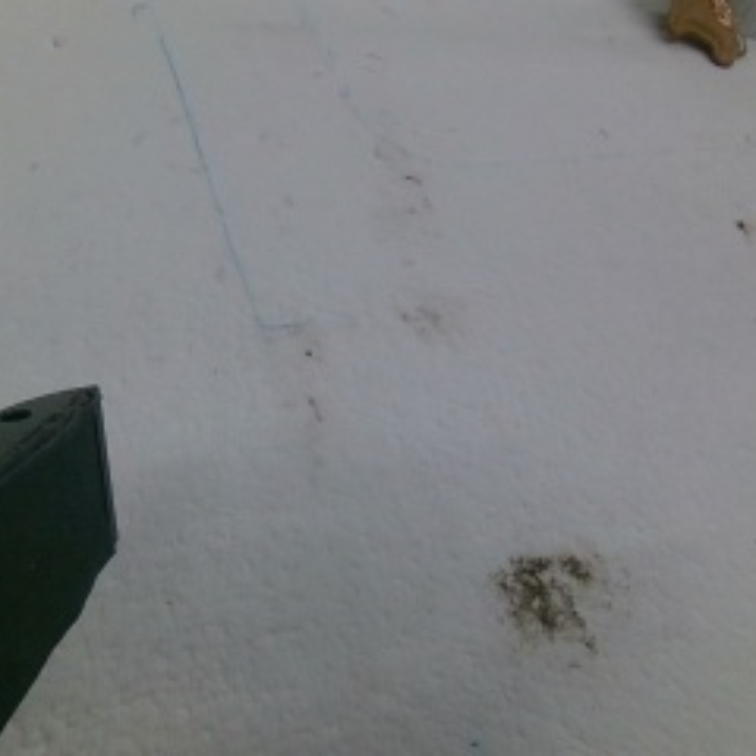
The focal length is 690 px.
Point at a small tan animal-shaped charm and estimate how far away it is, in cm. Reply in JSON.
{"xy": [713, 33], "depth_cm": 29.6}
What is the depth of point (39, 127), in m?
0.194
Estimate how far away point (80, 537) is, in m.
0.078
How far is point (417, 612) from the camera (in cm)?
13.6
